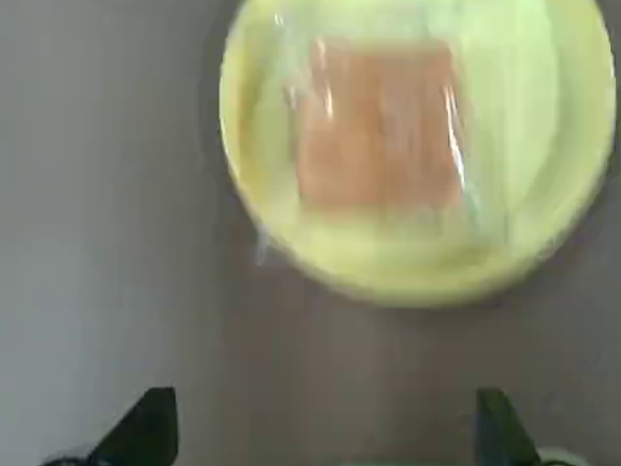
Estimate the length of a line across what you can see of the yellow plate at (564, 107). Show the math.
Actual size ≈ 18.9 cm
Opposite edges: (219, 107), (615, 107)
Size in pixels = 615 - 219 = 396 px
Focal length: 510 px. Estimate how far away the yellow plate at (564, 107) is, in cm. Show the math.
Depth = focal length × actual size / size in pixels = 510 × 18.9 / 396 = 24.3 cm
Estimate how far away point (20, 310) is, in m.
0.288
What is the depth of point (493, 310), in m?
0.258
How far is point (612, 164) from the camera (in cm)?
24.8
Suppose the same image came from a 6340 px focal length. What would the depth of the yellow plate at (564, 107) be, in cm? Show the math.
Depth = focal length × actual size / size in pixels = 6340 × 18.9 / 396 = 302.6 cm
